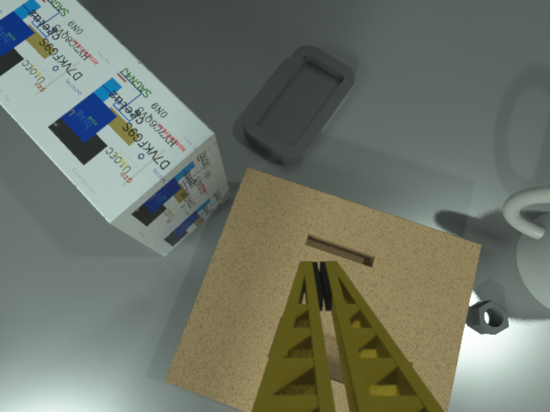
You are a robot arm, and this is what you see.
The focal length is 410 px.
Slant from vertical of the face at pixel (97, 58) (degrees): 90
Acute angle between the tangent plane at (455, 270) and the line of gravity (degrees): 90
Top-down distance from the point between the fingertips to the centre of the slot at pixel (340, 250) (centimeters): 4
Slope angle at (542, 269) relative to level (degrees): 90
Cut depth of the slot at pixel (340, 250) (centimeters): 1
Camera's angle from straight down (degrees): 15
